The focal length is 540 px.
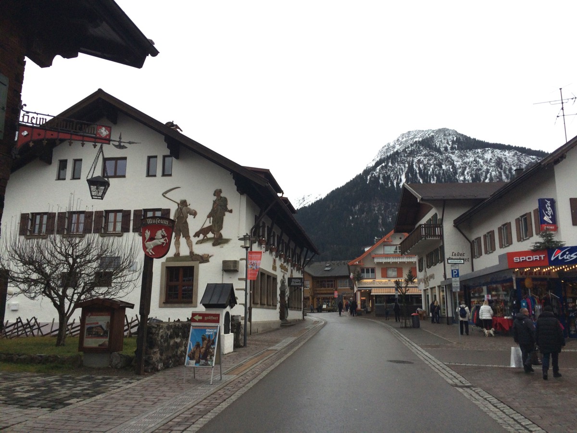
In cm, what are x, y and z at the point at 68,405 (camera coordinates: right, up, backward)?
(-350, -301, -859)

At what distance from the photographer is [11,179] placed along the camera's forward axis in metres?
28.0

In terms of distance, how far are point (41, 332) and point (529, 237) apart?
2207 centimetres

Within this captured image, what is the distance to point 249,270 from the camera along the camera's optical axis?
22.0 metres

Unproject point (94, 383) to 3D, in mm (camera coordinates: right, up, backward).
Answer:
(-3876, -3330, -10719)

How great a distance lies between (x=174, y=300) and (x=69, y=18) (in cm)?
1918

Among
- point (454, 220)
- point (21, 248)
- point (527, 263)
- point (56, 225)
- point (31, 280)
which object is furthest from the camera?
point (454, 220)

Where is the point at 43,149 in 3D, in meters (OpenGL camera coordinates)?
(-12.14, 3.31, -26.70)

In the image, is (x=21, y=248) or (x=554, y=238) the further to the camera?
(x=554, y=238)

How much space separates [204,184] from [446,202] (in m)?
18.2

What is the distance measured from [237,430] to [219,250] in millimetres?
17849

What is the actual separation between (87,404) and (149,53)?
18.4ft

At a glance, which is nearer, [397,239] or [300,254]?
[300,254]

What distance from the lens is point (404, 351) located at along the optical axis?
690 inches

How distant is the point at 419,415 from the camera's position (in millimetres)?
7906

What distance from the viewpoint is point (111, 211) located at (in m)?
26.6

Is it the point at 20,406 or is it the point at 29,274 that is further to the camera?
the point at 29,274

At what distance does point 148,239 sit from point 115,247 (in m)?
12.0

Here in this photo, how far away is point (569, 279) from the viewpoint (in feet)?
73.7

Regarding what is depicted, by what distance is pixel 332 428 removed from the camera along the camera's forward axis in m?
7.13

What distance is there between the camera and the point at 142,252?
25.5 meters

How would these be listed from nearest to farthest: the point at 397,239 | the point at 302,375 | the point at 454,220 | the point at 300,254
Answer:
the point at 302,375 → the point at 454,220 → the point at 300,254 → the point at 397,239

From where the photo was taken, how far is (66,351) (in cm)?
1365
